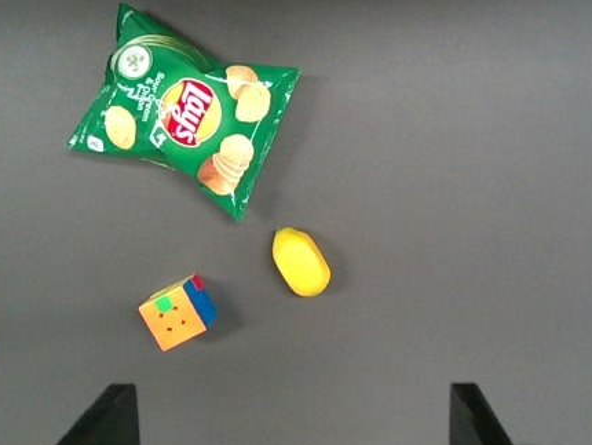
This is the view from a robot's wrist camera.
**depth of the surface at (293,332)**
About 620 millimeters from the camera.

**What's the range from the camera to the surface at (141,18)?**
About 540 millimeters from the camera.

**the surface at (439,325) further than 260 millimeters from cam
(yes/no)**
Yes.

**Give the depth of the surface at (333,226) relative to the camera.**
Its depth is about 599 millimeters.

**Tell me the distance between the camera and the surface at (518,121).**
Somewhere near 571 millimeters.

**What is the direct line distance between the surface at (233,272) and the surface at (439,325)?**
My estimate is 240 millimeters.

**Is distance camera to the surface at (233,272) smaller than 400 millimeters? (yes/no)**
No.

